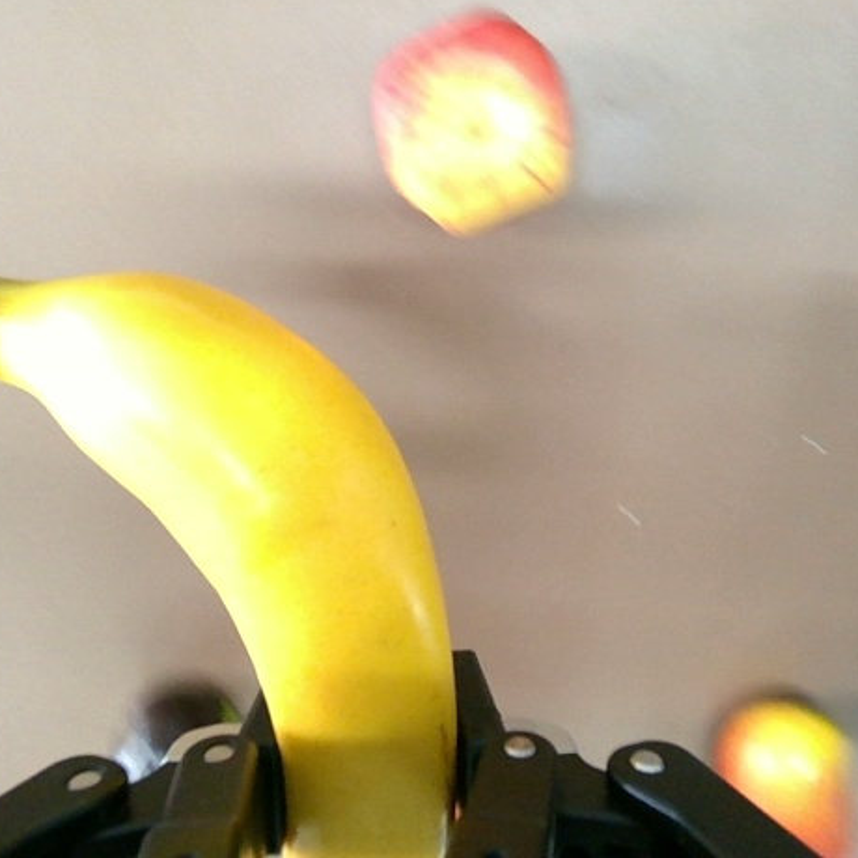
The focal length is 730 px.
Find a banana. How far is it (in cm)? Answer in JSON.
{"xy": [230, 428], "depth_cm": 10.3}
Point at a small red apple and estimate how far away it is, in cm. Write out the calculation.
Position in the image: (470, 107)
Opposite edges: (434, 29), (512, 217)
Apparent span = √((512 - 434)² + (217 - 29)²) = 204 px
Actual span ≈ 6.3 cm
Distance from the camera = focal length · actual span / apparent span = 730 · 6.3 / 204 = 22.5 cm
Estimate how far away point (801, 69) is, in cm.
26.8
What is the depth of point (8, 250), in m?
0.319
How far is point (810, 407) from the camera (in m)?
0.318
